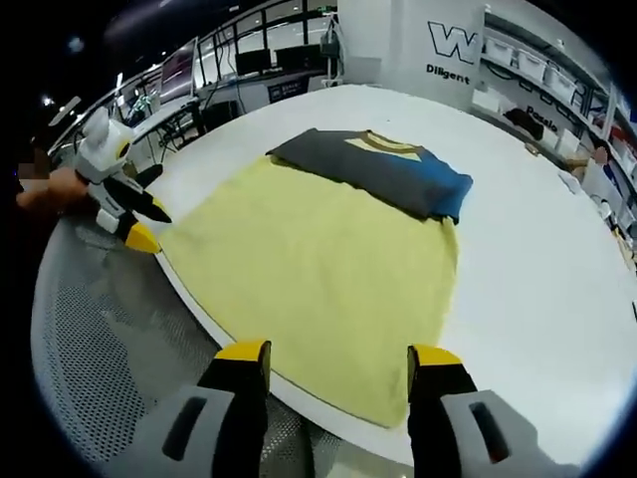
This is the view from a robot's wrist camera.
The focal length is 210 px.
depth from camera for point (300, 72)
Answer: 1.748m
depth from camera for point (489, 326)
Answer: 0.158m
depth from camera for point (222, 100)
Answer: 1.915m
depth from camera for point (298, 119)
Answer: 0.488m
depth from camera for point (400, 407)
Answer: 0.125m
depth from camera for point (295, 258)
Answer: 0.216m
